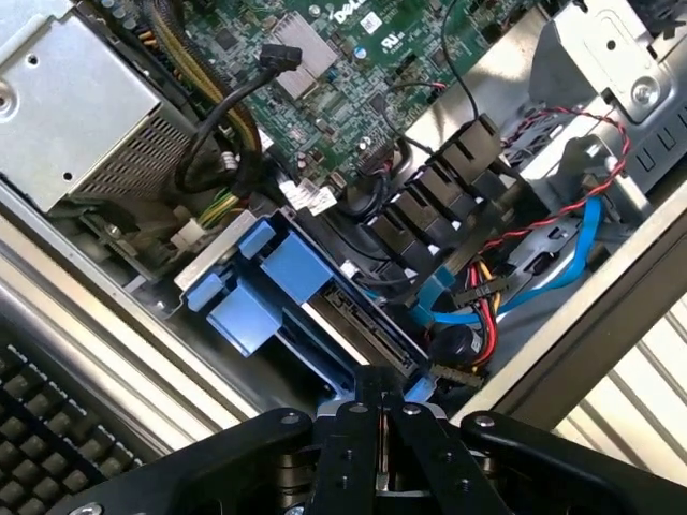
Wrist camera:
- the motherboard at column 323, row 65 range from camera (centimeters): 30.3
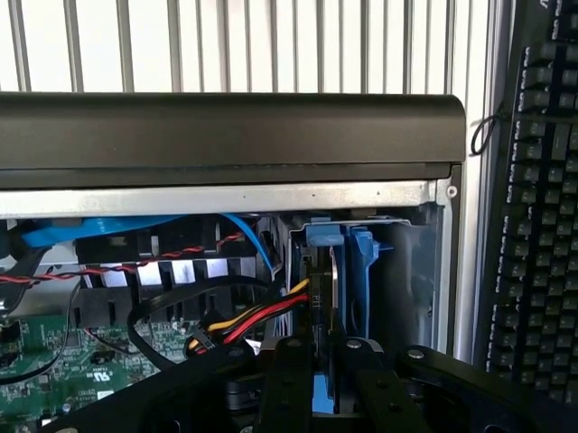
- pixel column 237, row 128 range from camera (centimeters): 14.1
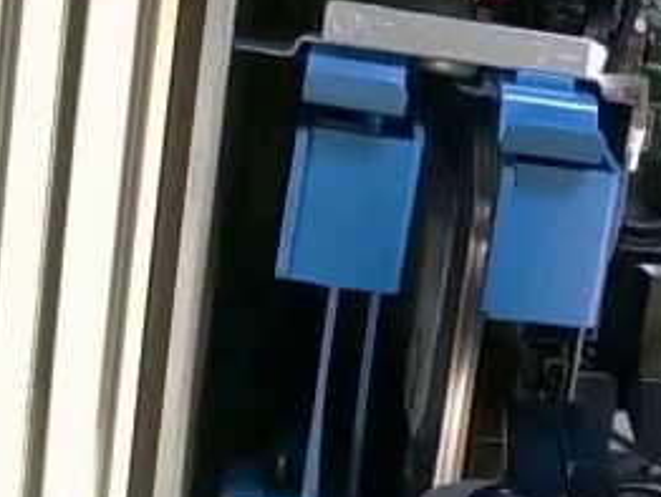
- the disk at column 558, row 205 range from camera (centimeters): 16.7
